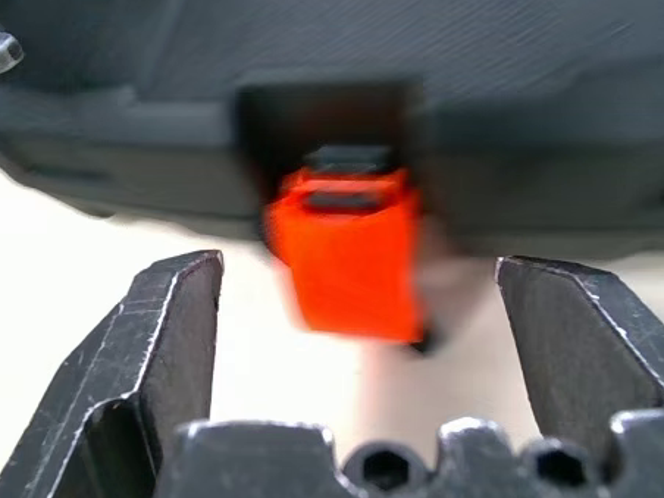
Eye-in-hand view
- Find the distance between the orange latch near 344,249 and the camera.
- 0.111 m
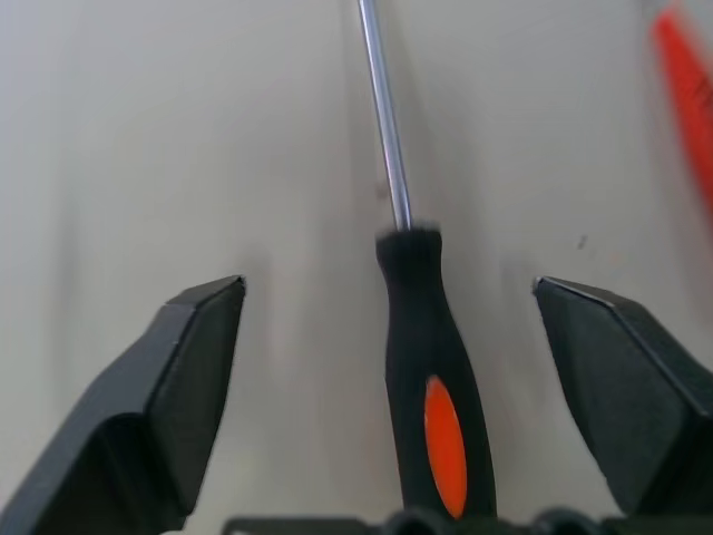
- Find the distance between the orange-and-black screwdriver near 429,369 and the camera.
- 0.102 m
